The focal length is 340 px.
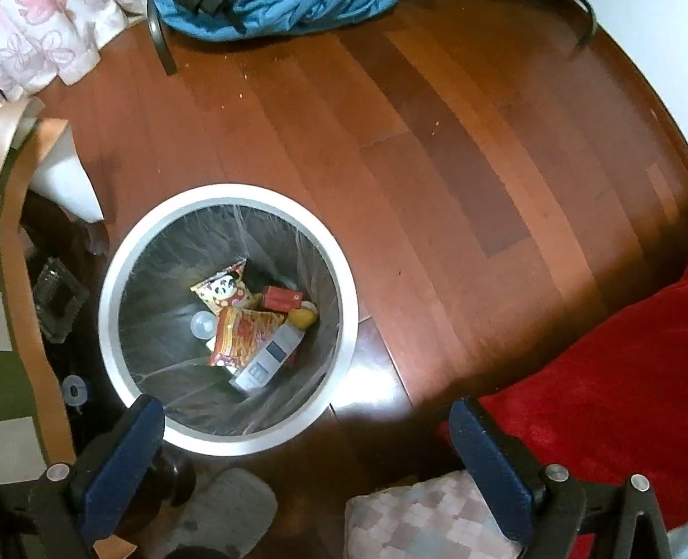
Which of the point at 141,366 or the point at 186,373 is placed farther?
the point at 186,373

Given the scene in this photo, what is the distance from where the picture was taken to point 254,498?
45.0cm

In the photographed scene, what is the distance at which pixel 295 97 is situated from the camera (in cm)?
65.4

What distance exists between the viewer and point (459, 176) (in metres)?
0.64

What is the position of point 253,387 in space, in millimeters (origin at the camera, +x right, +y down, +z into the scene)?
(-112, 136, 409)

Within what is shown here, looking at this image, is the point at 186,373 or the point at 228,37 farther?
the point at 228,37

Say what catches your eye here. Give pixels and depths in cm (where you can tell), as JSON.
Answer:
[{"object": "red carton", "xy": [281, 299], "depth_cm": 46.8}, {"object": "red-yellow wrapper", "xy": [245, 334], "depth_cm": 44.4}, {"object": "red blanket", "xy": [644, 340]}]

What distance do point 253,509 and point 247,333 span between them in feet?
0.95

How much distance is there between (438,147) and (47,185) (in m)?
0.71

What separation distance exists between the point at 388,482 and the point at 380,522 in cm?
27.2

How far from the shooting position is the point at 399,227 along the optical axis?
606mm

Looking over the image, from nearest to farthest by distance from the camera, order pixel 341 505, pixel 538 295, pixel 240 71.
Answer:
pixel 341 505 → pixel 538 295 → pixel 240 71

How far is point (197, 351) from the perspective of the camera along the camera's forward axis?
44.6 cm

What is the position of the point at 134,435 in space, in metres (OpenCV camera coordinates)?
(-0.058, 0.044, 0.076)

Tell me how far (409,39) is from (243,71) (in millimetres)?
424

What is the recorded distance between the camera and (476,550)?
18.6 cm

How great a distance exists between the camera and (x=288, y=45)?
689 millimetres

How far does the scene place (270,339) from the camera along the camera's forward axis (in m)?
0.44
